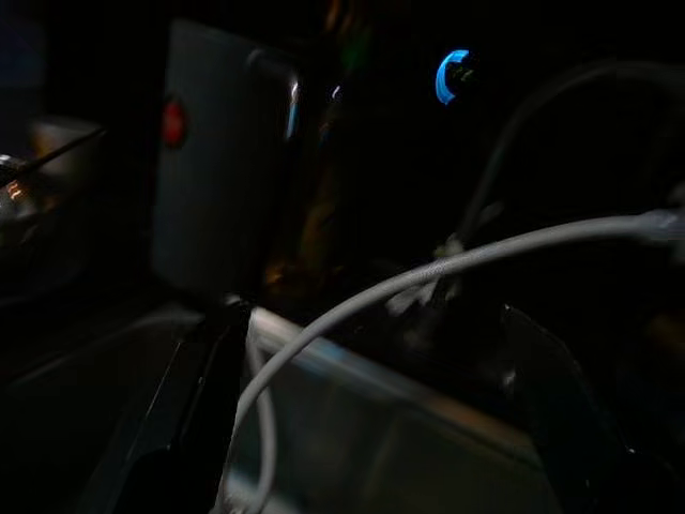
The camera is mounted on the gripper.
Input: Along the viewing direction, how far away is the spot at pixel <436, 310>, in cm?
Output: 39.2 centimeters.
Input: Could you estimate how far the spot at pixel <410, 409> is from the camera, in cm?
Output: 39.4 centimeters.
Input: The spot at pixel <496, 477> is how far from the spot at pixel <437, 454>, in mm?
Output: 52 millimeters.
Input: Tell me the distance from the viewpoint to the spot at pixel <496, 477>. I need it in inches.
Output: 14.6 inches.
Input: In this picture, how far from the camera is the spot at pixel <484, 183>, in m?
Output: 0.382 meters.
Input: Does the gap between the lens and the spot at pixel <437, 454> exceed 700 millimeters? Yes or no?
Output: No.
